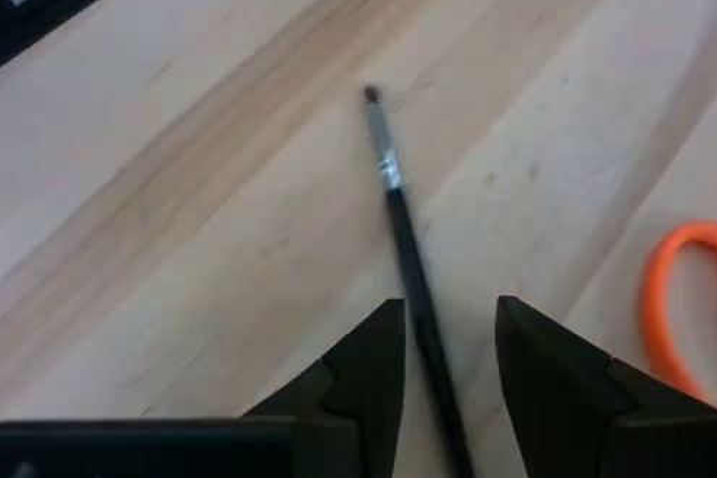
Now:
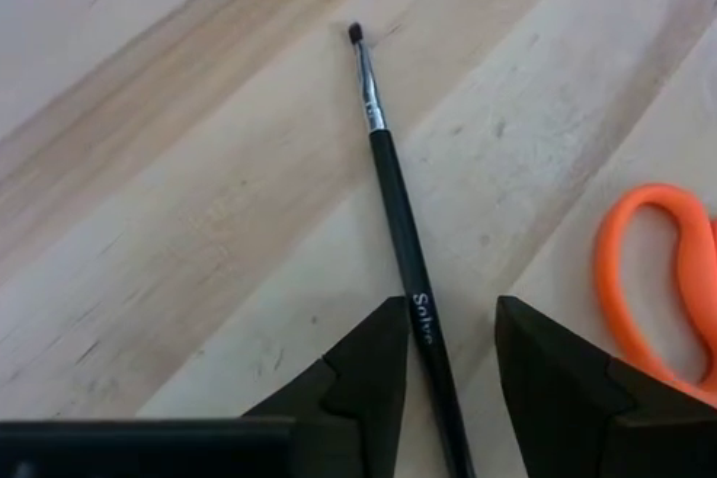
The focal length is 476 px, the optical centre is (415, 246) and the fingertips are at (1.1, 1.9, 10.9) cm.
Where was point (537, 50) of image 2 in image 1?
[567, 90]
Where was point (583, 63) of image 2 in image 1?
[614, 102]
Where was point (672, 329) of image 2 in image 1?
out of view
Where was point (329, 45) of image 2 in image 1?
[357, 105]
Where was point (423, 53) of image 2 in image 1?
[451, 104]
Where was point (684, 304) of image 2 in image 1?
out of view
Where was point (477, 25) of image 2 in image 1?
[503, 74]
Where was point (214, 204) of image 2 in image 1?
[260, 267]
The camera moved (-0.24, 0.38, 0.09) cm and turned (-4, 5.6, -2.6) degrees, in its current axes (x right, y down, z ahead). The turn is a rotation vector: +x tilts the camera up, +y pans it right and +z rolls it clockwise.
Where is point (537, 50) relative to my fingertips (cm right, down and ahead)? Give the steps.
Match in image 1: (567, 90)
Lens distortion: small, but the shift is too small to rely on once the turn is undone
Depth by eye ≈ 12.9 cm
Right of the camera = (x − centre x) × depth / focal length = (537 − 415) × 12.9 / 476 = 3.3 cm
Down from the camera = (y − centre y) × depth / focal length = (50 − 246) × 12.9 / 476 = -5.3 cm
Offset = (right, down, depth) − fingertips = (3.3, -5.3, 12.9) − (1.1, 1.9, 10.9) = (2.2, -7.2, 2.0) cm
Would the fingertips close on that exact spot? no
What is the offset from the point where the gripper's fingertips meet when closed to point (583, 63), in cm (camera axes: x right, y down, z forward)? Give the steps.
Match in image 1: (614, 102)
Lens distortion: small, but the shift is too small to rely on once the turn is undone
Depth by eye ≈ 12.9 cm
Right of the camera = (x − centre x) × depth / focal length = (583 − 415) × 12.9 / 476 = 4.6 cm
Down from the camera = (y − centre y) × depth / focal length = (63 − 246) × 12.9 / 476 = -5.0 cm
Offset = (right, down, depth) − fingertips = (4.6, -5.0, 12.9) − (1.1, 1.9, 10.9) = (3.5, -6.9, 2.0) cm
Would the fingertips close on that exact spot? no
